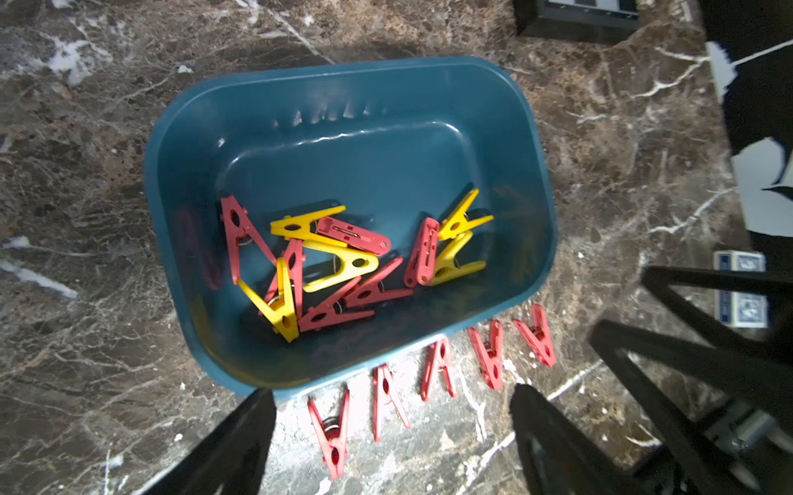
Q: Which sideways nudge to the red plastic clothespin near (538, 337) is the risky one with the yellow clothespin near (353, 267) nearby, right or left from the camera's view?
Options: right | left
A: left
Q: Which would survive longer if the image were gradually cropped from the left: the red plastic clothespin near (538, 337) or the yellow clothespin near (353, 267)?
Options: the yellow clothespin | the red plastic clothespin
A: the red plastic clothespin
